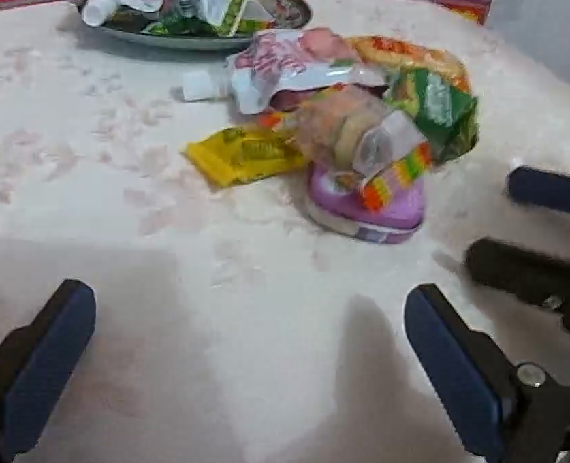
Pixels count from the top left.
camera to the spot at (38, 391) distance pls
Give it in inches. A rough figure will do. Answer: 3 in.
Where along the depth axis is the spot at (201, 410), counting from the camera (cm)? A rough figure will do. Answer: 11 cm from the camera.
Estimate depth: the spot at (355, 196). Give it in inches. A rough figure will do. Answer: It's about 6 in away.
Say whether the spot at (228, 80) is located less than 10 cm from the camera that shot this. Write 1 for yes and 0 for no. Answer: 0
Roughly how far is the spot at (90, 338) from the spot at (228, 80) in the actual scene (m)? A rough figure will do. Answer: I get 0.15 m.
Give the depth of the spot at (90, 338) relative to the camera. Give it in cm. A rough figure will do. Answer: Its depth is about 11 cm.
